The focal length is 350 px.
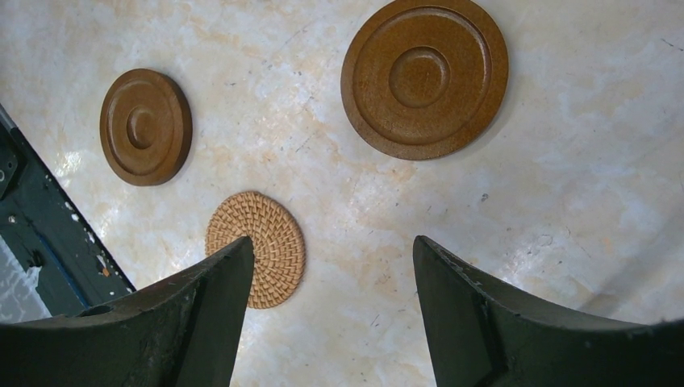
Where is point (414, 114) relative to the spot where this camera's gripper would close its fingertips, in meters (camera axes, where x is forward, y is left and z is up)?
(0.086, -0.052, 0.076)

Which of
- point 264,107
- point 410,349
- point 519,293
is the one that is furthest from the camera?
point 264,107

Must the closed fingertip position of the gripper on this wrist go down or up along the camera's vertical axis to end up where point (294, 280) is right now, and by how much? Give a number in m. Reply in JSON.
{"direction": "down", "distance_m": 0.048}

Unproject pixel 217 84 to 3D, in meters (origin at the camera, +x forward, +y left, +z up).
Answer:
(0.302, 0.109, 0.097)

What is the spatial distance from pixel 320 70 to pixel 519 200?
6.68 inches

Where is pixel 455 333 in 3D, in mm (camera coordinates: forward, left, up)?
(99, -32, -39)

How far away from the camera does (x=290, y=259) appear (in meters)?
0.282

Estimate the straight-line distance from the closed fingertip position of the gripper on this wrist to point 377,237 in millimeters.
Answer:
115

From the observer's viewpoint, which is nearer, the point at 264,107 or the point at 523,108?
the point at 523,108

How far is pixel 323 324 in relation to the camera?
281 mm

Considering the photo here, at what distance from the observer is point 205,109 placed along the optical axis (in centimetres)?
30.9

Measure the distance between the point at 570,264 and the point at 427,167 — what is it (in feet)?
0.355

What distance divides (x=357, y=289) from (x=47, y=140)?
0.392m

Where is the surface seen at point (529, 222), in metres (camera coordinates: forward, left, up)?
(0.223, -0.120, -0.017)

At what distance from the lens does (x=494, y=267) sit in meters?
0.232

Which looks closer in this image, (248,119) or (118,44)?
(248,119)

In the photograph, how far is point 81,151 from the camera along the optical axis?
14.64 inches

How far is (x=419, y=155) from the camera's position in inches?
9.22

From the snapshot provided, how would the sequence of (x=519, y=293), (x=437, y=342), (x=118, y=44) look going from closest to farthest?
(x=519, y=293) < (x=437, y=342) < (x=118, y=44)

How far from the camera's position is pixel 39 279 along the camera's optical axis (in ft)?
1.318

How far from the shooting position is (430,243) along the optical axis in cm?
13.2

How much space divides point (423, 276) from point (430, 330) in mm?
19

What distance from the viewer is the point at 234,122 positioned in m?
0.298

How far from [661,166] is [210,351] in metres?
0.248

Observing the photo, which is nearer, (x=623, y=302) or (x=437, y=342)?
(x=437, y=342)

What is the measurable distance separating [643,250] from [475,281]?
177 mm

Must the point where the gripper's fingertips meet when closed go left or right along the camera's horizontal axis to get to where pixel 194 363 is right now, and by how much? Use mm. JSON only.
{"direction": "left", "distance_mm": 33}
